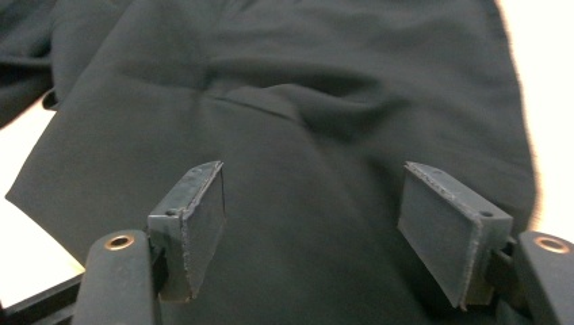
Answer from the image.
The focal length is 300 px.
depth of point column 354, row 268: 152 millimeters.
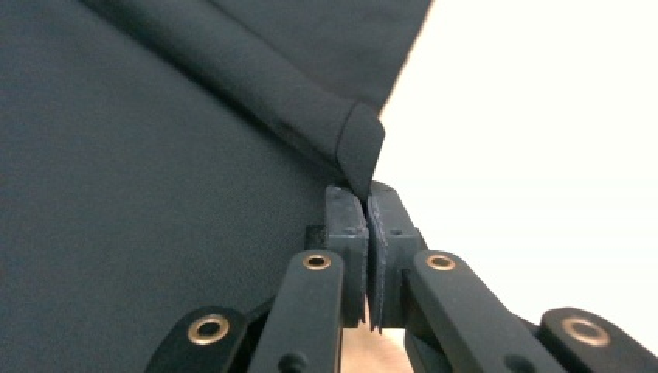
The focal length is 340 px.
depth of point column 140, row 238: 133 millimeters.
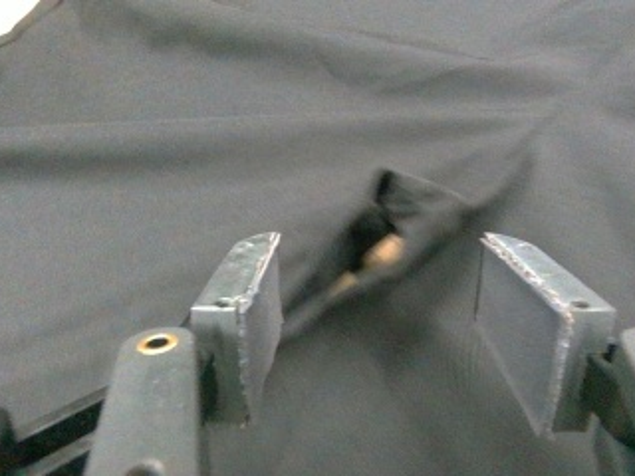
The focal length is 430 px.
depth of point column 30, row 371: 160 millimeters.
